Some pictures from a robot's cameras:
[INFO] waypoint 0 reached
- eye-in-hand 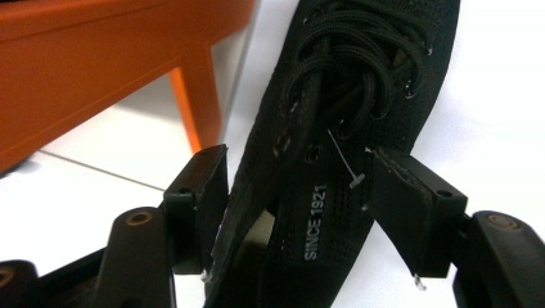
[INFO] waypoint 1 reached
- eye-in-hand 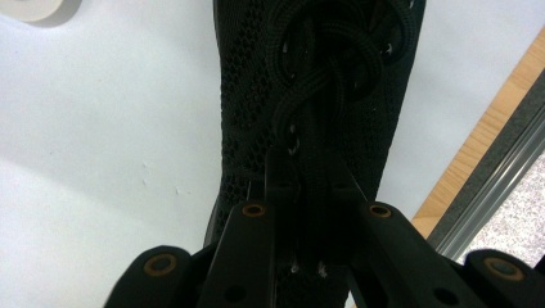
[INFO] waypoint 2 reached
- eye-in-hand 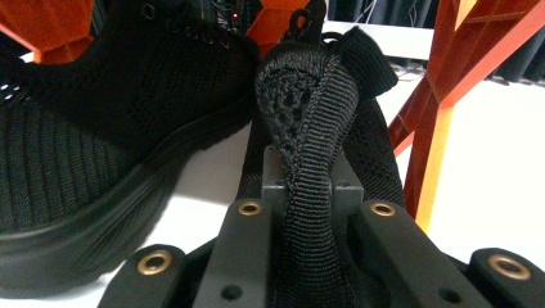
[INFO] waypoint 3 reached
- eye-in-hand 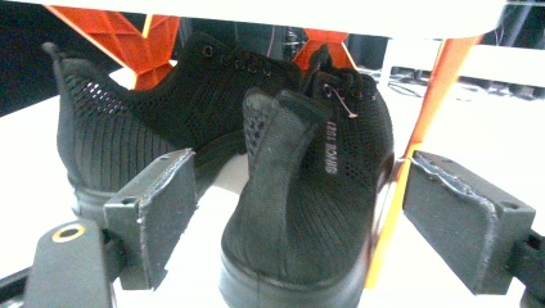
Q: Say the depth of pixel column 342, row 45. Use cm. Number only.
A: 31.3
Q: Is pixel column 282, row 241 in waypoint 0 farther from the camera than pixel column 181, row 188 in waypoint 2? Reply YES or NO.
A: NO
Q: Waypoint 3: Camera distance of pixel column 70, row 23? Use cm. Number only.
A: 19.5
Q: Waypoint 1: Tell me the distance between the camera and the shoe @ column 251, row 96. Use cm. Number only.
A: 12.3
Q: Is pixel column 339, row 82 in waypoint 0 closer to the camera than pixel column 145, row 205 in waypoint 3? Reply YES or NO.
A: NO
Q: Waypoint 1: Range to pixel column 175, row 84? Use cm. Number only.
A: 15.6
